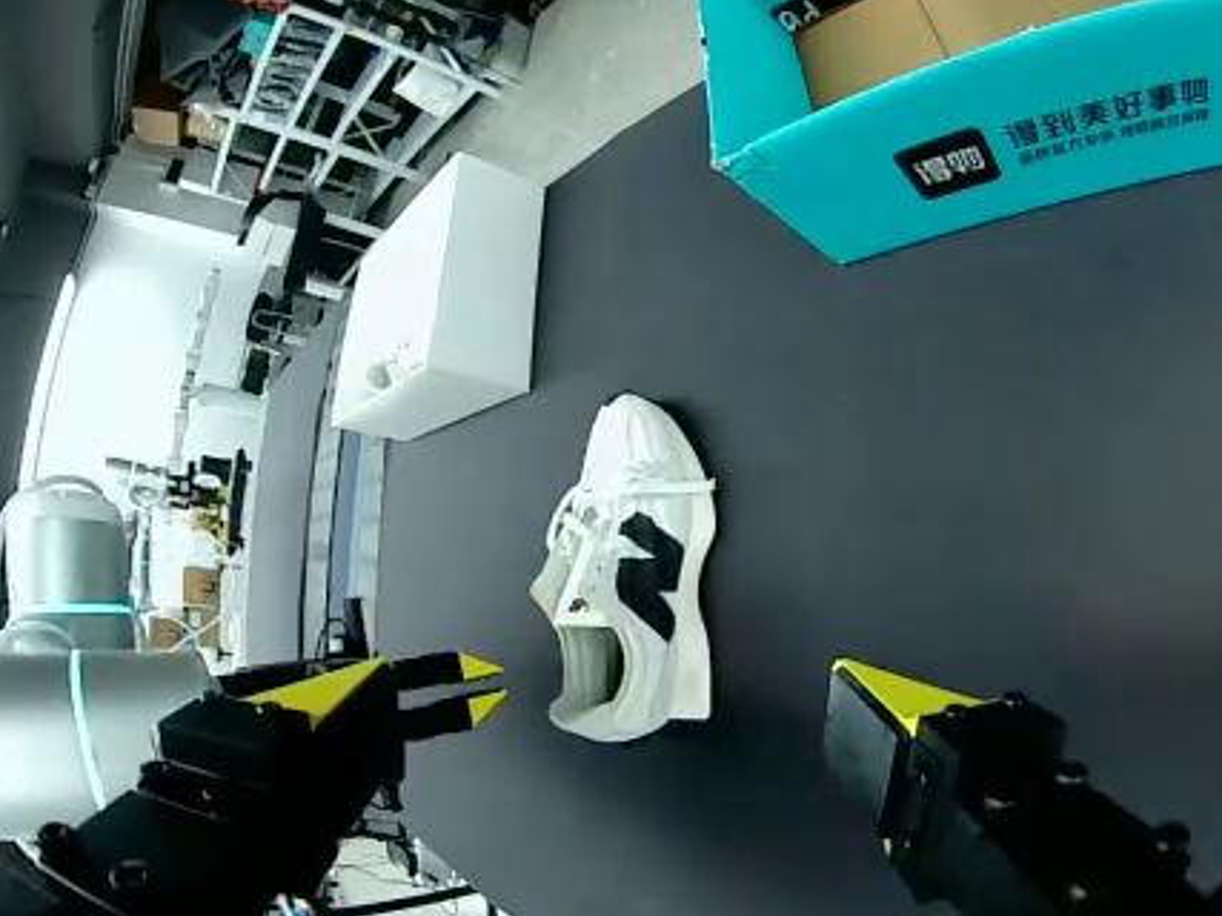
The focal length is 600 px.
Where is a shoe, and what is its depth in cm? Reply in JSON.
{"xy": [633, 533], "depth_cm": 45.5}
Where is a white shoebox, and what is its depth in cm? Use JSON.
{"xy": [442, 307], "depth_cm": 64.4}
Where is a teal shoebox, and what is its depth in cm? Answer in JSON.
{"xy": [994, 75], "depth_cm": 21.2}
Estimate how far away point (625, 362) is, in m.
0.601
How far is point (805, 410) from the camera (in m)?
0.436
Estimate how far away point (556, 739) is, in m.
0.587
